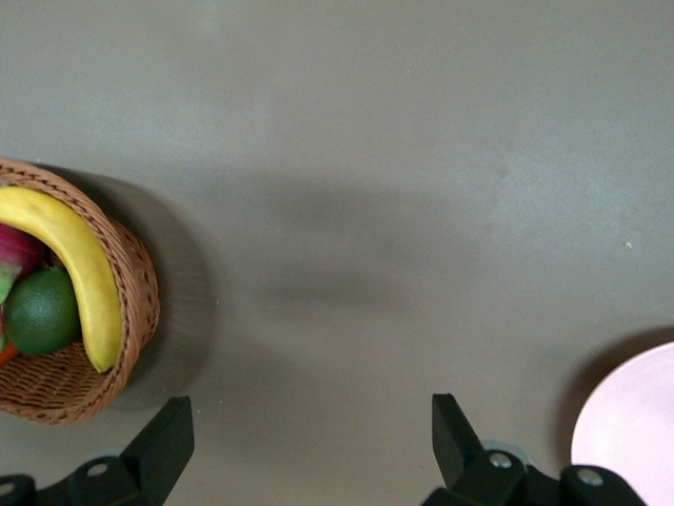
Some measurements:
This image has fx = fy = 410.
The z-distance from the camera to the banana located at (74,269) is 0.363 metres.
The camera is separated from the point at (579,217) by 0.318 metres.
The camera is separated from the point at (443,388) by 0.361 metres.
